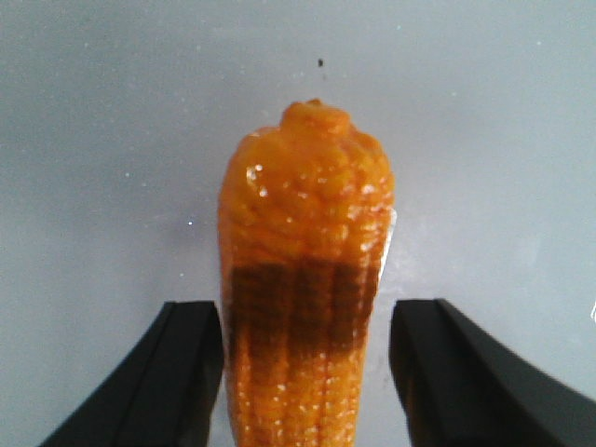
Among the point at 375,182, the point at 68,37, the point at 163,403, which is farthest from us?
the point at 68,37

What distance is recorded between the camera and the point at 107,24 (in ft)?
0.42

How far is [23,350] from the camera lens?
158 mm

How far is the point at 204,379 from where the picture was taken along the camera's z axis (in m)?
0.10

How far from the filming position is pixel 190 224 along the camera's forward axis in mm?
146

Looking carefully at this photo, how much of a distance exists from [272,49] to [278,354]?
83 mm

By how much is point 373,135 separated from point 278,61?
1.40 inches

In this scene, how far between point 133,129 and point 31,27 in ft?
0.12

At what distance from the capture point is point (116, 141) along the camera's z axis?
0.450ft

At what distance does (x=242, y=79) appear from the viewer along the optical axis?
0.13 metres

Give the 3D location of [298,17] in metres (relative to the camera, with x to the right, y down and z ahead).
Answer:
(0.001, -0.055, 0.129)

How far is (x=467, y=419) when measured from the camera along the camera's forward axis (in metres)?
0.08

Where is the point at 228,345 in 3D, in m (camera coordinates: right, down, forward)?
(-0.017, 0.034, 0.117)

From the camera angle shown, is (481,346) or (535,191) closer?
(481,346)

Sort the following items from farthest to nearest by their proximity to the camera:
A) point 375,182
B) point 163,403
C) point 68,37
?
point 68,37 > point 375,182 > point 163,403

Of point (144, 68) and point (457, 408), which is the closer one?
point (457, 408)

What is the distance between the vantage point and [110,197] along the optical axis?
0.467 ft

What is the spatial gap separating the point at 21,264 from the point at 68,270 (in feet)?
0.05

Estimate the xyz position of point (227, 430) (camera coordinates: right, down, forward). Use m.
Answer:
(-0.025, 0.081, 0.173)

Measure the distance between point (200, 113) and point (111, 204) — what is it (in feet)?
0.13

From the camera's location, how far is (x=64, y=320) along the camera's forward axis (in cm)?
15.5

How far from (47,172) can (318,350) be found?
0.316ft
